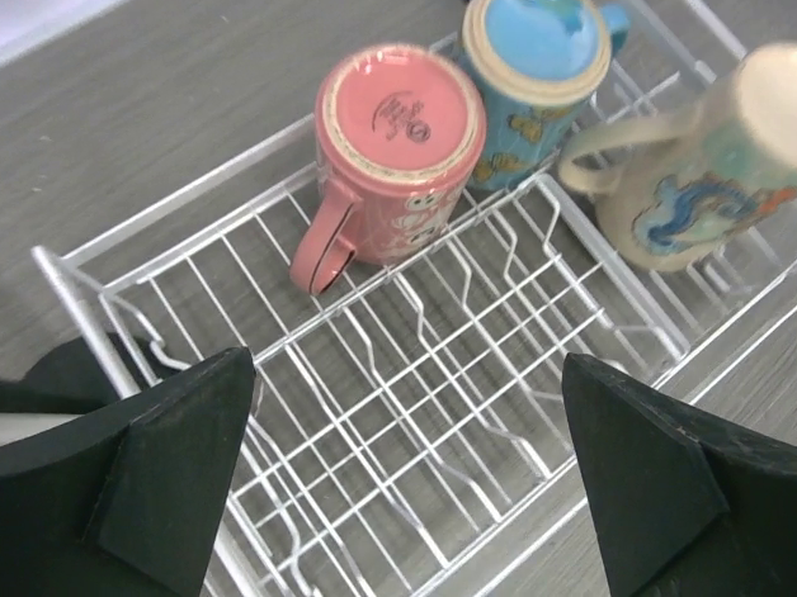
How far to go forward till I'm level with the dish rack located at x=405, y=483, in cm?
Approx. 6.0 cm.
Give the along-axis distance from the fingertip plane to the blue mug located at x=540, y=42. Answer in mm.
207 mm more.
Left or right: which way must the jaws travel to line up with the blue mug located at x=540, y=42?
I'm going with right.
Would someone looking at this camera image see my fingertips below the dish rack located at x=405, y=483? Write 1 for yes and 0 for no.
0.
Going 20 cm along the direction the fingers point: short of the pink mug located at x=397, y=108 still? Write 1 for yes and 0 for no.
0
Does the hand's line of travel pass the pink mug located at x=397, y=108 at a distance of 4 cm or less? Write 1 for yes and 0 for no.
1
